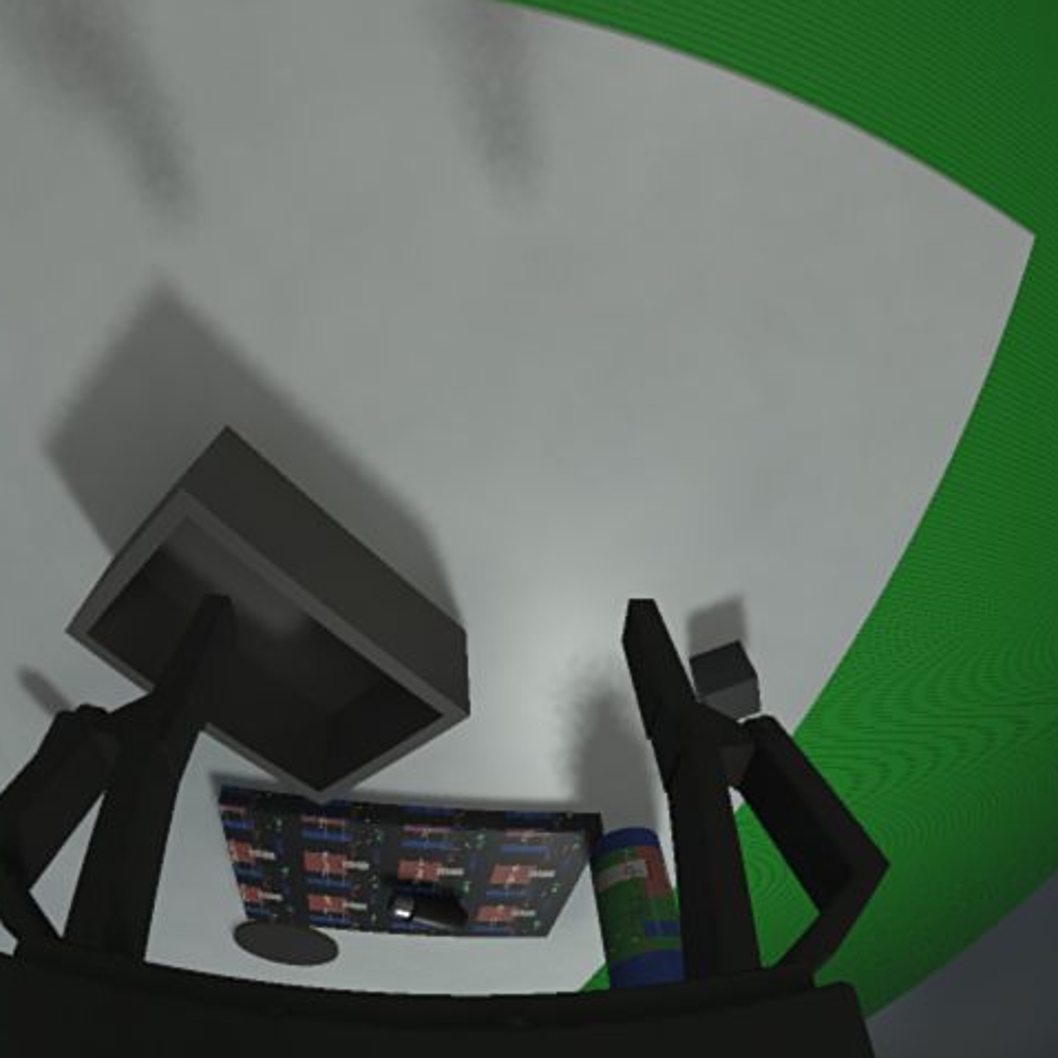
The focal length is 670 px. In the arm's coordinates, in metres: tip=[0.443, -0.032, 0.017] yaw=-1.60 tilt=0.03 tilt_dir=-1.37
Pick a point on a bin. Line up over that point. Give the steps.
Bin: pixel (281, 654)
Spot straight below the gripper: (431, 463)
Error right in the image: about -0.071 m
Error up in the image: about -0.093 m
Image right, in the arm's axes = (cos(yaw), sin(yaw)) = (cos(-1.60), sin(-1.60)) = (-0.029, -1.000)
Image up, in the arm's axes = (-sin(yaw), cos(yaw)) = (1.000, -0.029)
Move = error right * image right + error up * image up = -0.071 * (-0.029, -1.000) + (-0.093) * (1.000, -0.029) = (-0.091, 0.074) m
Target = tip + move = (0.443, -0.032) + (-0.091, 0.074) = (0.352, 0.042) m
Length of the move = sqrt((-0.091)^2 + 0.074^2) = 0.117 m
Lined up before the move (within 0.02 m)? 0.117 >= 0.02, so no
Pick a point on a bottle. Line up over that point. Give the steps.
Bottle: pixel (637, 908)
Spot straight below the gripper: (431, 463)
Error right in the image: about 0.110 m
Error up in the image: about -0.250 m
Image right, in the arm's axes = (cos(yaw), sin(yaw)) = (cos(-1.60), sin(-1.60)) = (-0.029, -1.000)
Image up, in the arm's axes = (-sin(yaw), cos(yaw)) = (1.000, -0.029)
Move = error right * image right + error up * image up = 0.110 * (-0.029, -1.000) + (-0.250) * (1.000, -0.029) = (-0.253, -0.103) m
Target = tip + move = (0.443, -0.032) + (-0.253, -0.103) = (0.190, -0.135) m
Length of the move = sqrt((-0.253)^2 + (-0.103)^2) = 0.273 m
Lined up before the move (within 0.02 m)? 0.273 >= 0.02, so no
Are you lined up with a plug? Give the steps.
Plug: pixel (427, 911)
Spot straight below the gripper: (431, 463)
Error right in the image: about -0.011 m
Error up in the image: about -0.291 m
Image right, in the arm's axes = (cos(yaw), sin(yaw)) = (cos(-1.60), sin(-1.60)) = (-0.029, -1.000)
Image up, in the arm's axes = (-sin(yaw), cos(yaw)) = (1.000, -0.029)
Move = error right * image right + error up * image up = -0.011 * (-0.029, -1.000) + (-0.291) * (1.000, -0.029) = (-0.291, 0.019) m
Target = tip + move = (0.443, -0.032) + (-0.291, 0.019) = (0.152, -0.013) m
Length of the move = sqrt((-0.291)^2 + 0.019^2) = 0.292 m
Lined up (within 0.02 m)? 0.292 >= 0.02, so no
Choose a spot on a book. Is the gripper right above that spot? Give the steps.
Book: pixel (405, 853)
Spot straight below the gripper: (431, 463)
Error right in the image: about -0.023 m
Error up in the image: about -0.246 m
Image right, in the arm's axes = (cos(yaw), sin(yaw)) = (cos(-1.60), sin(-1.60)) = (-0.029, -1.000)
Image up, in the arm's axes = (-sin(yaw), cos(yaw)) = (1.000, -0.029)
Move = error right * image right + error up * image up = -0.023 * (-0.029, -1.000) + (-0.246) * (1.000, -0.029) = (-0.245, 0.030) m
Target = tip + move = (0.443, -0.032) + (-0.245, 0.030) = (0.198, -0.002) m
Length of the move = sqrt((-0.245)^2 + 0.030^2) = 0.247 m
Lined up (within 0.02 m)? 0.247 >= 0.02, so no
